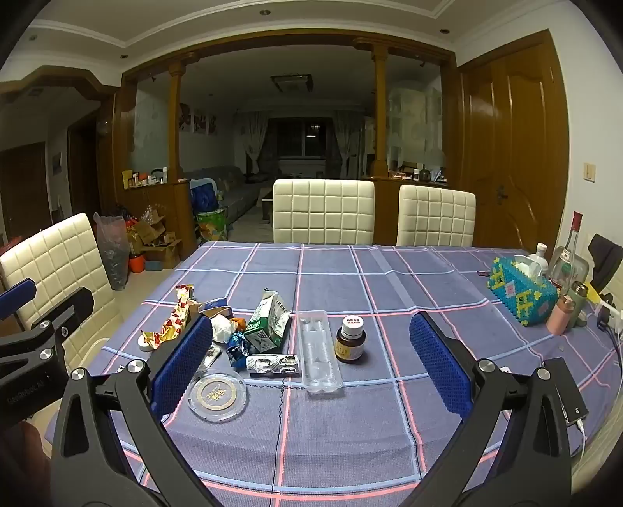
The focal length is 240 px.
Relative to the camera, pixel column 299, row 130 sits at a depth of four hundred eighty-one centimetres.
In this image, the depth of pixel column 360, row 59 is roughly two hundred forty-one centimetres.
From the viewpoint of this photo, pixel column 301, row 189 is ninety centimetres away.
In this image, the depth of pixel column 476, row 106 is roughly one hundred forty-five centimetres.
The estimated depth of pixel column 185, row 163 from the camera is three hundred fifty-four centimetres.
